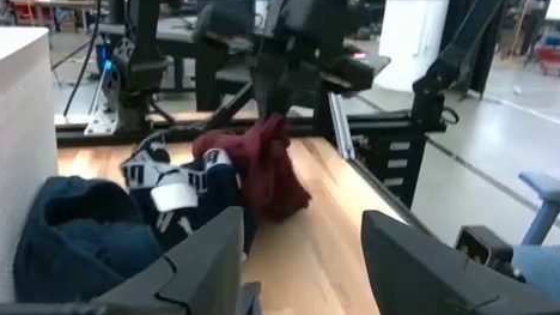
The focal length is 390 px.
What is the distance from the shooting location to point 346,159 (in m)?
0.675

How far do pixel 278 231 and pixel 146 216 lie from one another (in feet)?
0.511

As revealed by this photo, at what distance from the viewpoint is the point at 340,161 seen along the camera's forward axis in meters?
0.674

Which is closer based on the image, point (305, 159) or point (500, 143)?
point (305, 159)

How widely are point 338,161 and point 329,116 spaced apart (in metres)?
0.113

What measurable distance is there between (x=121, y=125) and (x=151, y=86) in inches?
3.43

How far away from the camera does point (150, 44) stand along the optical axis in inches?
24.27

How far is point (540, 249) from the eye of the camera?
0.716 metres

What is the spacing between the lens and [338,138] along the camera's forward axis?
2.315 feet

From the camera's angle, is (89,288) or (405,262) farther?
(89,288)

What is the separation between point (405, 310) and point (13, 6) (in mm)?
5065

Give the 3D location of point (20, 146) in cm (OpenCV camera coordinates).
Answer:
(-21.9, -0.9, 31.7)

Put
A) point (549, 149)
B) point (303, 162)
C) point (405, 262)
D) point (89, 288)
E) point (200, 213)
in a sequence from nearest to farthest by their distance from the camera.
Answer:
point (405, 262) → point (89, 288) → point (200, 213) → point (303, 162) → point (549, 149)

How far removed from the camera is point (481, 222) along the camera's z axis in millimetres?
2022

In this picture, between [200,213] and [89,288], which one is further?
[200,213]

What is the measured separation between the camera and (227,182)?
41.0 cm

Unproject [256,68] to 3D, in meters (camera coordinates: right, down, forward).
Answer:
(-0.023, -0.087, 0.380)

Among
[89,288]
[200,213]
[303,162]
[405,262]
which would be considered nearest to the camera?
[405,262]

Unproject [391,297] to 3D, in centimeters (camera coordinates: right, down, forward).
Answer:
(2.5, 3.1, 8.7)

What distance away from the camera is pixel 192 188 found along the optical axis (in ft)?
1.382

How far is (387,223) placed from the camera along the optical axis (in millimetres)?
95

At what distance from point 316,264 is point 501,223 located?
6.477ft

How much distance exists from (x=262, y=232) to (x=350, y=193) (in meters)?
0.164
